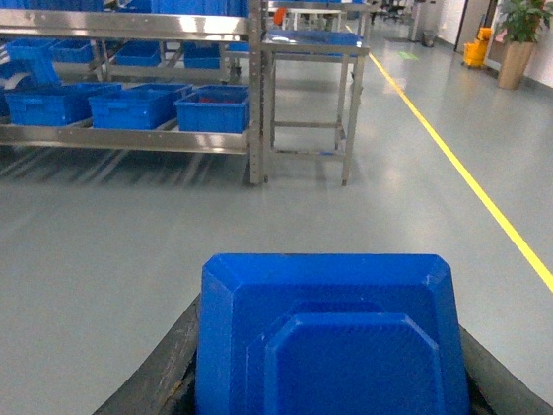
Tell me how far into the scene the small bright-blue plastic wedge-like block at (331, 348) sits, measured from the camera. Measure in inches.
approx. 2.4in
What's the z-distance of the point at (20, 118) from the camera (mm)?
approx. 2110mm
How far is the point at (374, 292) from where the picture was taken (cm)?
approx. 6.8cm
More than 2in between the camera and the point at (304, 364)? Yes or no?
yes
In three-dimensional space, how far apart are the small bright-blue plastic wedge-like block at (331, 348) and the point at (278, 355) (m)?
approx. 0.008m
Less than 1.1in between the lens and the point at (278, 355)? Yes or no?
no
